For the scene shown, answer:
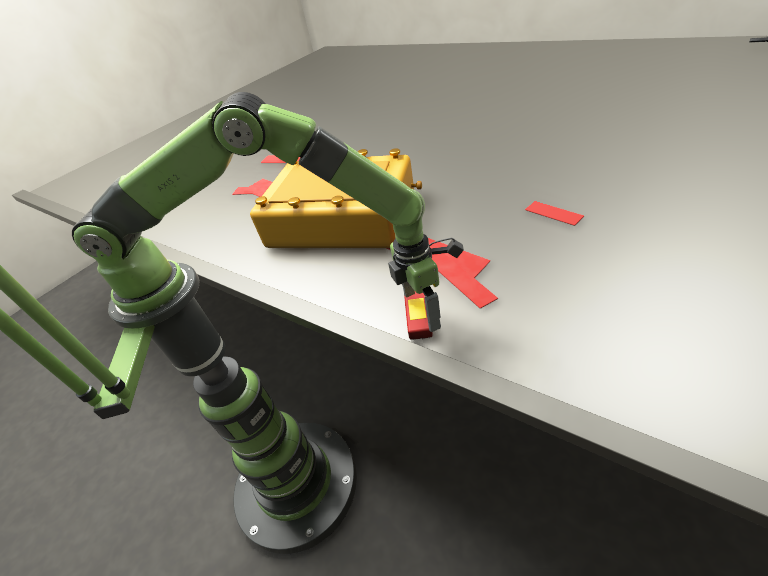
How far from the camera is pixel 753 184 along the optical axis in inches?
40.93

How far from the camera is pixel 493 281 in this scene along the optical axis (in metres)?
0.937

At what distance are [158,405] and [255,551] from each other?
819 millimetres

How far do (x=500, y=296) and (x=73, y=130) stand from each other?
9.220ft

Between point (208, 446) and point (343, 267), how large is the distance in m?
1.034

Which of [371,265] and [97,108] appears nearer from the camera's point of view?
[371,265]

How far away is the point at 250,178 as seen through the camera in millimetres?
1551

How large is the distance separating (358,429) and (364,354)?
35.3cm

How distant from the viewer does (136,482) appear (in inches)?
60.45

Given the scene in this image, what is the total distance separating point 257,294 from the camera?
1.009 meters

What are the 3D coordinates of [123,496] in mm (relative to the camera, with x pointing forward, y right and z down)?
(1503, -955, 764)

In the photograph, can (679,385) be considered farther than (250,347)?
No

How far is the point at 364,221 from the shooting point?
1032mm

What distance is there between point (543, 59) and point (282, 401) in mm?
2009

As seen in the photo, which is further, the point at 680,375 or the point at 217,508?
the point at 217,508

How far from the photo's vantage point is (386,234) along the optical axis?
3.433ft

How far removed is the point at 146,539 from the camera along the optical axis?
137.8cm

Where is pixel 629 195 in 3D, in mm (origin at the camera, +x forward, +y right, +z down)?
(1090, 653, -246)

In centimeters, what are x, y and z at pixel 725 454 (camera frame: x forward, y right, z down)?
(59.8, 49.8, 24.3)

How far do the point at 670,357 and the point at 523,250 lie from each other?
0.385m

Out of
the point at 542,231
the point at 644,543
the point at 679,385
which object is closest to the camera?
the point at 679,385

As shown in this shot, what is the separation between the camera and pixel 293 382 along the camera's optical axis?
1756 mm

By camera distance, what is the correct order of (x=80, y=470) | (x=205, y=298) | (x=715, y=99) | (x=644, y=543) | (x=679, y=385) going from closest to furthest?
(x=679, y=385)
(x=644, y=543)
(x=715, y=99)
(x=80, y=470)
(x=205, y=298)
